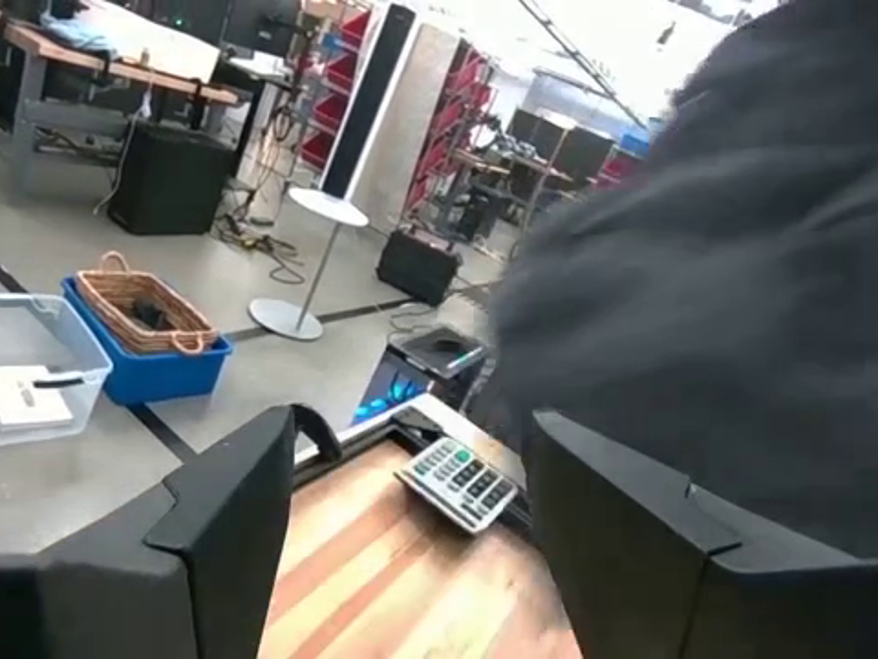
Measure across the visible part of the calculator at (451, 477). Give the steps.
True size: about 11.9 cm
Endpoints: (421, 453), (498, 514)
Size in pixels = sqrt((498 - 421)^2 + (514 - 453)^2) = 98 px
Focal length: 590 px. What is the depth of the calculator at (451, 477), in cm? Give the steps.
Depth = focal length * true size / size in pixels = 590 * 11.9 / 98 = 71.6 cm
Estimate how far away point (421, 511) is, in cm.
69.6
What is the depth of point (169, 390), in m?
2.090
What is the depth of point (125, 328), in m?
2.003
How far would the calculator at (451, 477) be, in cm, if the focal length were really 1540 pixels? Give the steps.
Depth = focal length * true size / size in pixels = 1540 * 11.9 / 98 = 187.0 cm
